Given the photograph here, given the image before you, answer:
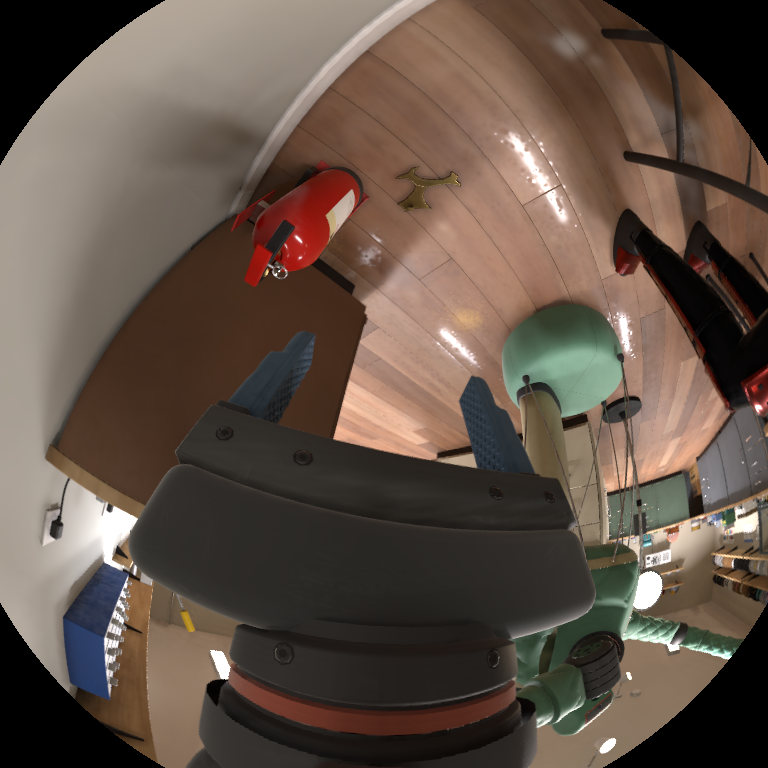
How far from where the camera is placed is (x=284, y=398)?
108 millimetres

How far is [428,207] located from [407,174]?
0.113 meters

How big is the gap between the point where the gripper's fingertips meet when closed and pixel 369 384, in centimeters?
129.6

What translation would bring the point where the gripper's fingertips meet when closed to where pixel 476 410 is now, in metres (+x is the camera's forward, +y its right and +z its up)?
(-0.020, 0.044, -0.022)

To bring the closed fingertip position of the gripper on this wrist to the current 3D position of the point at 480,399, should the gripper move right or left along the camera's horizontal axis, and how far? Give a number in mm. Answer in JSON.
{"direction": "right", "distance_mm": 46}

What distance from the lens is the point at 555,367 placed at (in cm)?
77.1

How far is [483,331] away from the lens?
99.3 cm

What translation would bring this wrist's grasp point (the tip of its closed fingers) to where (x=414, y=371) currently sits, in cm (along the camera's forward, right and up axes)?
(113.4, 14.4, 5.2)

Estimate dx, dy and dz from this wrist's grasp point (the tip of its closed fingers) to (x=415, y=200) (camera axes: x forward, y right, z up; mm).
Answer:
(456, 82, 495)

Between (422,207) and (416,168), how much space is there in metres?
0.119

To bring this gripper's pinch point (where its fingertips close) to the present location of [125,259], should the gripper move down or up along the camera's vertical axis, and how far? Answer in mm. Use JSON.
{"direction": "up", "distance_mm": 201}

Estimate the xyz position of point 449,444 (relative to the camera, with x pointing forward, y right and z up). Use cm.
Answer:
(198.7, 50.8, -46.9)

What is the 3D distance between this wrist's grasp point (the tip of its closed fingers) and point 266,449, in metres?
0.104

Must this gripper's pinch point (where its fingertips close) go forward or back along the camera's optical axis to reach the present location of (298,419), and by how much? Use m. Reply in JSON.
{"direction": "forward", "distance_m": 0.431}

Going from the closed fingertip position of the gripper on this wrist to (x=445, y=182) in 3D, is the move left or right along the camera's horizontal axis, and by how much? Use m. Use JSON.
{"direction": "right", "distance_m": 0.157}

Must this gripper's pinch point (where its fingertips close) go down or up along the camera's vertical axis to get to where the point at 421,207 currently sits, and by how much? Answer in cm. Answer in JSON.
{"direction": "up", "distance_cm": 48.2}

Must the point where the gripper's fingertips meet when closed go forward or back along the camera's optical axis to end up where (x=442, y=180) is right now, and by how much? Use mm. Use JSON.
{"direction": "forward", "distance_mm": 392}

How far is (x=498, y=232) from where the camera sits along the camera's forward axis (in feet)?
2.126

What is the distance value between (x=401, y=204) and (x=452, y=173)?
170 mm

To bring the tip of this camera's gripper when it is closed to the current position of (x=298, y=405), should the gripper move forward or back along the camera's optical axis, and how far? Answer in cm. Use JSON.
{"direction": "forward", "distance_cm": 44.2}
